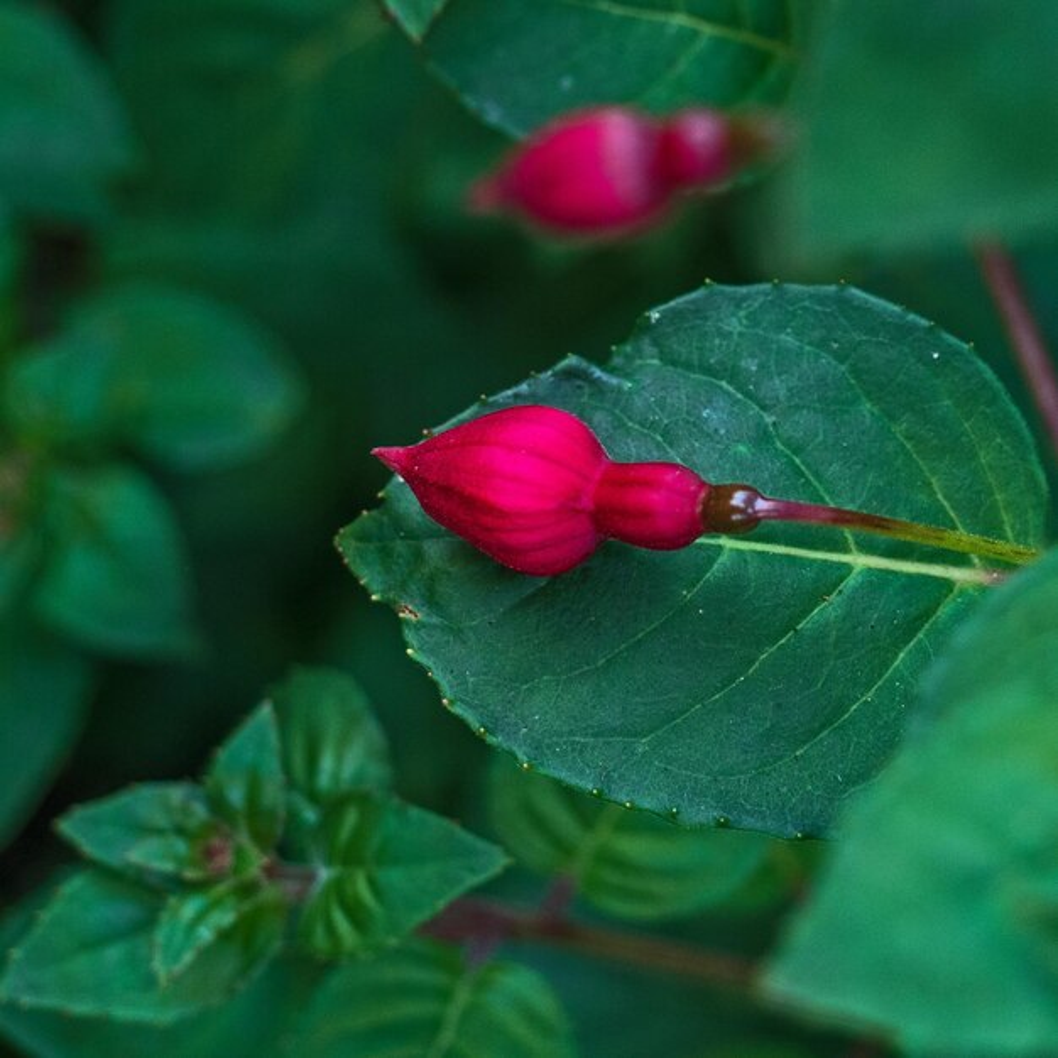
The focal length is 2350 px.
Prompt: check: width of the green leaf at pixel (730, 610) < 2 centimetres? True or false?
Response: False.

Prompt: check: width of the magenta fuchsia bud at pixel (545, 489) < 2 centimetres? True or false?
Response: True.

Prompt: depth of the magenta fuchsia bud at pixel (545, 489)
Answer in cm. Tell me briefly.
Response: The z-distance from the camera to the magenta fuchsia bud at pixel (545, 489) is 13.0 centimetres.

Prompt: Let me know the length of the magenta fuchsia bud at pixel (545, 489). Answer in cm. Tell me briefly.
Response: Physically, the magenta fuchsia bud at pixel (545, 489) is about 1.9 centimetres in length.

